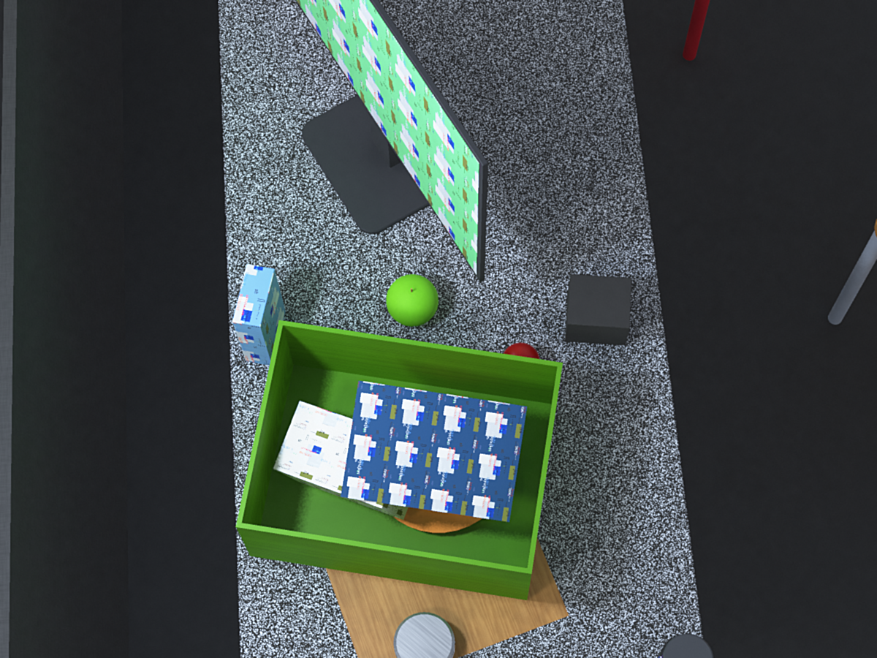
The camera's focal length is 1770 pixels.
Tell me how far into the scene the book at pixel (433, 451) sits, measured from the camera. Tell me briefly. 241 cm from the camera.
Tell me the distance from the camera to the monitor at pixel (394, 132). Tell me briefly. 252 cm from the camera.
Estimate the distance that separates the spot at (283, 390) and the box at pixel (598, 309). Tell me briefly. Roughly 47 cm.
Give me the range from the camera to the box at pixel (598, 309). Tell me briefly. Somewhere near 257 cm.
I'm checking: the spot at (373, 27) further than 100 cm from the camera? (yes/no) Yes.
Looking from the camera, how much further away is the spot at (760, 631) than the spot at (270, 314)? Tell me briefly. Approximately 77 cm.
I want to know how far the monitor at pixel (394, 132) is from the book at pixel (433, 451). Tell me briefly. It's about 46 cm.
What's the length of the vector from the spot at (270, 314) to the spot at (760, 631)? Tell me briefly. Roughly 129 cm.
